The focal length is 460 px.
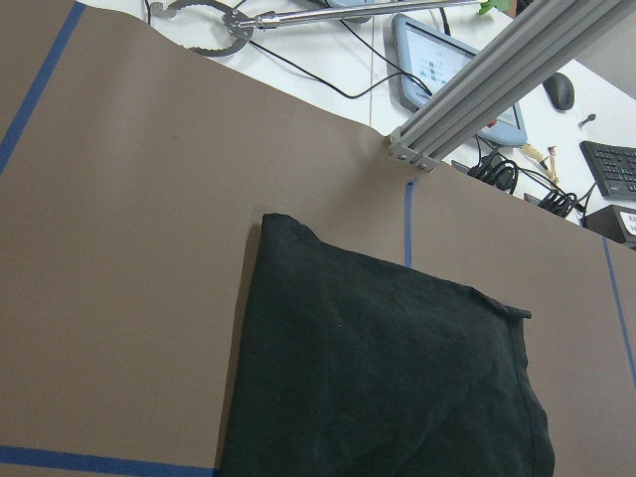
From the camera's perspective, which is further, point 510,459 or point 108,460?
point 510,459

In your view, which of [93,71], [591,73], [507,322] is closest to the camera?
[93,71]

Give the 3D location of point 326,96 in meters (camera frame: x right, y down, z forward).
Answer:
(0.013, -0.228, 0.729)

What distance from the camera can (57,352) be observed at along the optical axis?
32.9cm

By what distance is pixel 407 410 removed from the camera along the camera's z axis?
17.39 inches

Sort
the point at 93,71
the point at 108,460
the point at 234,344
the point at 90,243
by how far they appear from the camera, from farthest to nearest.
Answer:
the point at 93,71
the point at 234,344
the point at 90,243
the point at 108,460

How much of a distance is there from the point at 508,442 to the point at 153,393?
0.363 m

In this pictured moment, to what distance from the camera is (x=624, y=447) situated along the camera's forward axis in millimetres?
579

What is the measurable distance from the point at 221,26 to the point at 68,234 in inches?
17.37

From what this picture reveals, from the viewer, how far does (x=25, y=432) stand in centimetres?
30.2

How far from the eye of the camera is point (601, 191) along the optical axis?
101.1 cm

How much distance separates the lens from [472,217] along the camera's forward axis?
2.014 feet

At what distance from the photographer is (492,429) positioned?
48.2 cm

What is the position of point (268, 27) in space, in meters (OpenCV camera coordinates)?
(-0.074, -0.321, 0.692)

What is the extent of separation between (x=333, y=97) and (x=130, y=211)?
0.438 metres

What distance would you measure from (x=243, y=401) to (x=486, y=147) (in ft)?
2.259

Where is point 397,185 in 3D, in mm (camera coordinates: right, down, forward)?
(98, -69, 568)

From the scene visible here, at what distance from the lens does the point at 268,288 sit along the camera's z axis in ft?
1.371

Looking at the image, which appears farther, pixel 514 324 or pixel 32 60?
pixel 514 324

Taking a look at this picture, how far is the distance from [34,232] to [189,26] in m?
0.416

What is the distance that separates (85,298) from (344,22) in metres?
0.684

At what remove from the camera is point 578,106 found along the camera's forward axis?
1.148 metres
